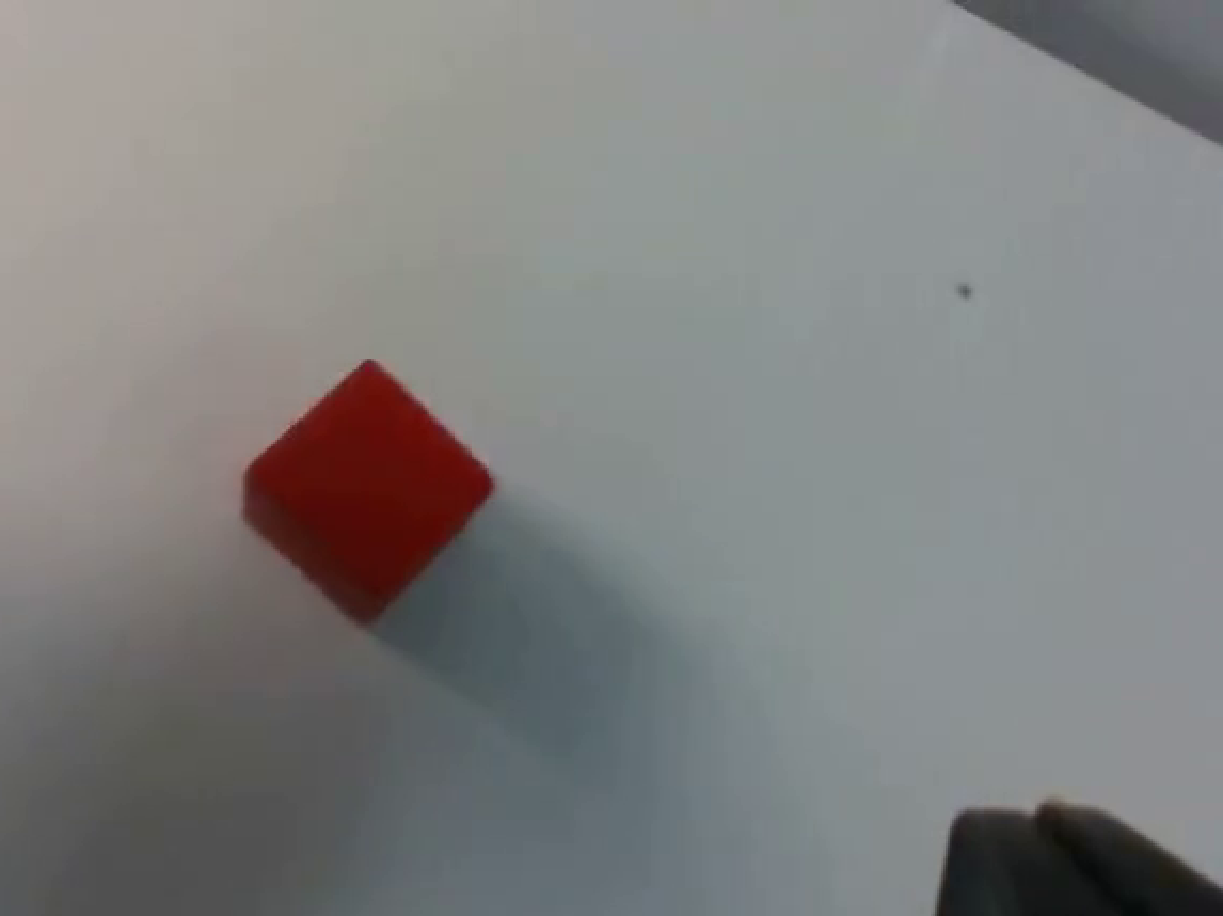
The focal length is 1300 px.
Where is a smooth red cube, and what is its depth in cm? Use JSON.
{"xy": [366, 490], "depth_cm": 33.9}
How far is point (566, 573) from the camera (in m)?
0.40
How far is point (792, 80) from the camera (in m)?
0.47
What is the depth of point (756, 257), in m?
0.44
